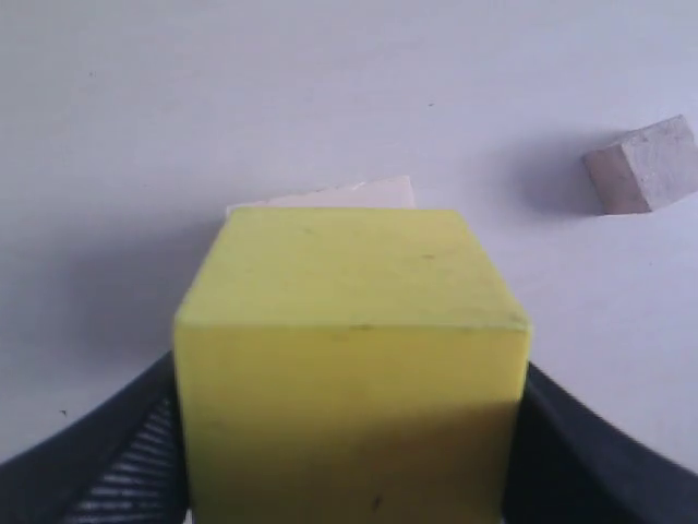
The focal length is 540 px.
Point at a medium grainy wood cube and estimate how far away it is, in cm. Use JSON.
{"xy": [646, 171], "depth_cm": 28.0}
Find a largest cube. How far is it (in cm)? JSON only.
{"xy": [352, 341], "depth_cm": 8.0}
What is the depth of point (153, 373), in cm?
9.7
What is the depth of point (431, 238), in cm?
11.1
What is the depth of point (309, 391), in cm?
8.3
